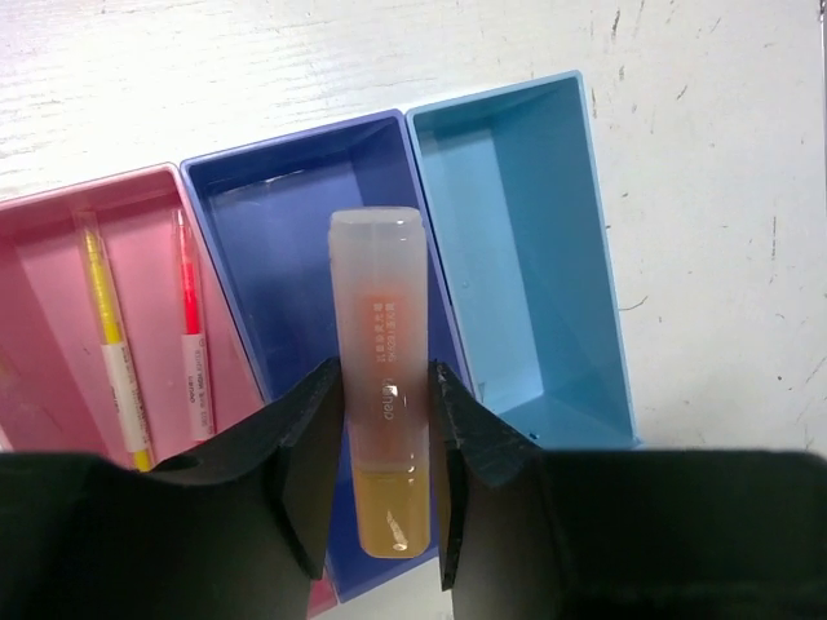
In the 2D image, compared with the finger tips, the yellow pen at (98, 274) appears higher.
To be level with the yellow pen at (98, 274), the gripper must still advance 6.0cm.
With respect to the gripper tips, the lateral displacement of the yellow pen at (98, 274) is 11.9cm left.
